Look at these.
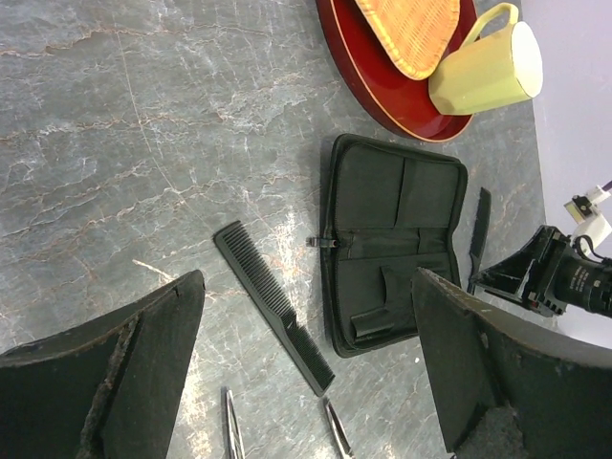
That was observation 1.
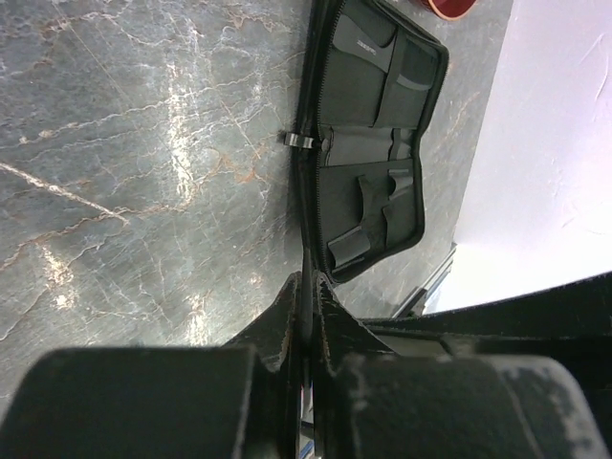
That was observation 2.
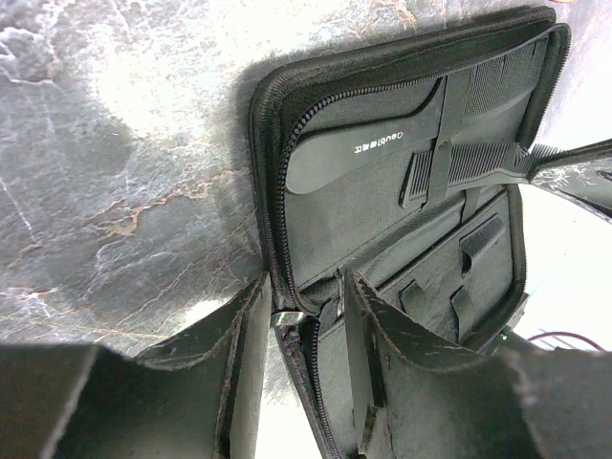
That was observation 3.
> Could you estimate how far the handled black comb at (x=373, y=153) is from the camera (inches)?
5.8 in
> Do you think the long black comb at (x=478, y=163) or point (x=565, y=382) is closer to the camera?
point (x=565, y=382)
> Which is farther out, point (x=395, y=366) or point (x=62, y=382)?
point (x=395, y=366)
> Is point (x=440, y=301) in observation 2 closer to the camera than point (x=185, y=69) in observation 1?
no
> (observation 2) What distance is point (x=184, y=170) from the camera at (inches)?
7.4 in
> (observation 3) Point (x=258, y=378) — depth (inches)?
4.2 in
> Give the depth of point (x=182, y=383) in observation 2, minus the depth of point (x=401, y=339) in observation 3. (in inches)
-1.9 in
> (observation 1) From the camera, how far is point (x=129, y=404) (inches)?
3.5 in
